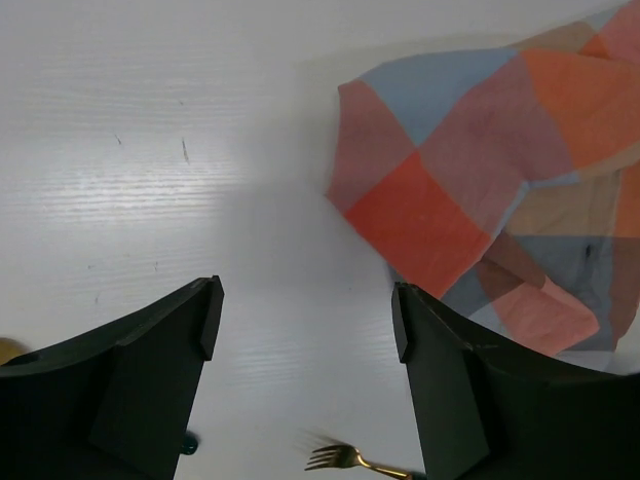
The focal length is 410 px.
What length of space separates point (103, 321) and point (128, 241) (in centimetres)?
6.7

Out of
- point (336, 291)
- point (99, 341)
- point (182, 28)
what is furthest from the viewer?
point (336, 291)

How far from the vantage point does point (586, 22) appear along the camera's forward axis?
324 mm

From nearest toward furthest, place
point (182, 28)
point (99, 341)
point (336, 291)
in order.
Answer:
point (99, 341) < point (182, 28) < point (336, 291)

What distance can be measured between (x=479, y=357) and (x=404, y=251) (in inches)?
9.21

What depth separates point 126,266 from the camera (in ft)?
0.997

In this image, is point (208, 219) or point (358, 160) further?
point (208, 219)

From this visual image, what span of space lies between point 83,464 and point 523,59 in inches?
13.25

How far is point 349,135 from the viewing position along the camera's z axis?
277 mm

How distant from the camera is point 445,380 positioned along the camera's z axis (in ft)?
0.308

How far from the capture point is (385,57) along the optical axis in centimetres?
30.2

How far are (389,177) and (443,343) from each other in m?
0.210

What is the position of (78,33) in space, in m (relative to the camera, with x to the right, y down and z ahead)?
(-0.163, -0.140, 0.272)

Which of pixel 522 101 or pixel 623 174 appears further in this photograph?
pixel 623 174

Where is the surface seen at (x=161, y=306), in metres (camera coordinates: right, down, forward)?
(-0.045, 0.019, 0.114)

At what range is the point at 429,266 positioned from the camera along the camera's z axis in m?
0.316

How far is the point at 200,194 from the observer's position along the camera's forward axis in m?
0.302

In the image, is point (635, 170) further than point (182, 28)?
Yes

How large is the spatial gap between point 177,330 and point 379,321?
24.7cm

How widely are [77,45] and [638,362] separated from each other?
0.558 meters

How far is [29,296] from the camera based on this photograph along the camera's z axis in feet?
0.978

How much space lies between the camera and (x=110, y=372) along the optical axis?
7.9cm

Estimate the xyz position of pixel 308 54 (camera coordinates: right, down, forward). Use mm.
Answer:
(-8, -134, 294)
